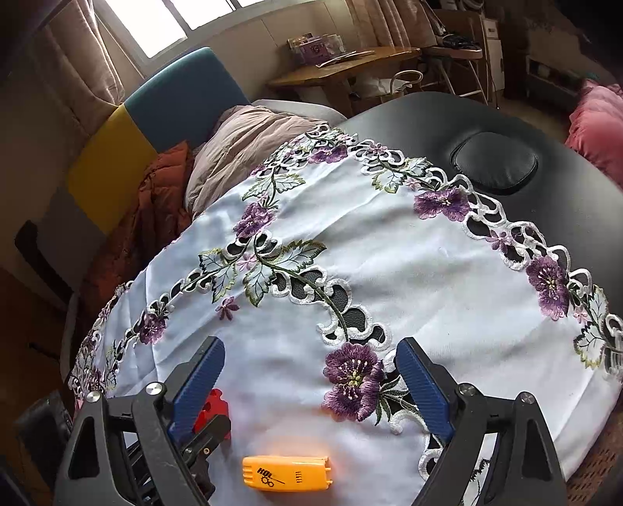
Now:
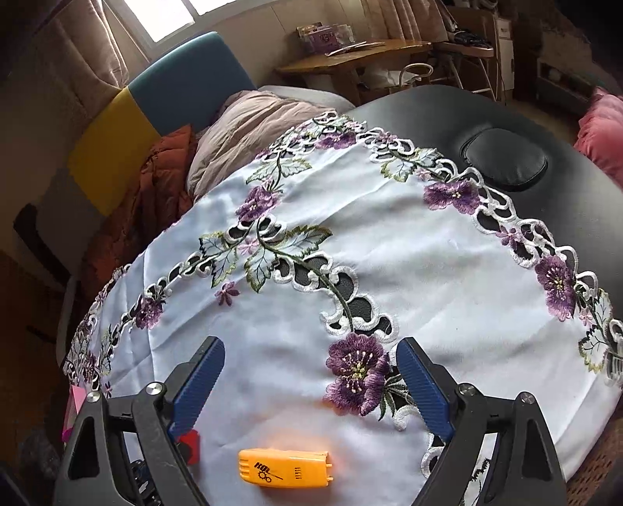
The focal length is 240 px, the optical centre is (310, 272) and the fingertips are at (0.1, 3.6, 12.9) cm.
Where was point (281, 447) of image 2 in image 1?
[282, 453]
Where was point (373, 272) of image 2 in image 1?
[365, 283]
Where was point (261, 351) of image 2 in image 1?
[260, 363]
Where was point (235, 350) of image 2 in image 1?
[235, 363]
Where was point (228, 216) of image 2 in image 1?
[226, 233]
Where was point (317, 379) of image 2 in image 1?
[314, 388]
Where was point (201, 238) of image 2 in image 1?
[201, 254]
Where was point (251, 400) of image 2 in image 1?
[251, 409]
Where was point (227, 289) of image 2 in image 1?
[227, 304]
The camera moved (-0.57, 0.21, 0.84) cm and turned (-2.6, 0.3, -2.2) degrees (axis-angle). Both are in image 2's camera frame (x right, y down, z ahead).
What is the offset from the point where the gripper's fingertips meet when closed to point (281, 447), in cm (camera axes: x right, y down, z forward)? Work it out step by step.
Match in image 1: (282, 453)
Lens distortion: too large to triangulate
Estimated depth ≈ 14.4 cm
Right of the camera ≈ -2.2 cm
Down from the camera ≈ 13.2 cm
Offset = (right, down, depth) - fingertips = (-2.2, 13.2, 14.4) - (0.1, 3.6, 12.9) = (-2.3, 9.6, 1.5) cm
Between the fingers? no
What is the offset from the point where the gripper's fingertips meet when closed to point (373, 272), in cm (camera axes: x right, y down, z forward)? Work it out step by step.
Match in image 1: (365, 283)
Lens distortion: small
With the camera's turn undone = (365, 283) rotated by (2.6, -0.3, 2.2) degrees = (363, 274)
Disparity in x = 363 - 373 = -10 px
Pixels from centre = 363 - 310 = 53 px
Depth = (focal length · move right - pixels from centre · move ahead) / disparity = (240 · (-0.57) - 53 · 0.84) / (-10) = (-136.8 - 44.52) / (-10) = -181.32 / (-10) = 18.1 cm
Right of the camera ≈ 5.0 cm
Down from the camera ≈ 0.0 cm
Offset = (right, down, depth) - fingertips = (5.0, 0.0, 18.1) - (0.1, 3.6, 12.9) = (4.9, -3.6, 5.2) cm
Between the fingers? no
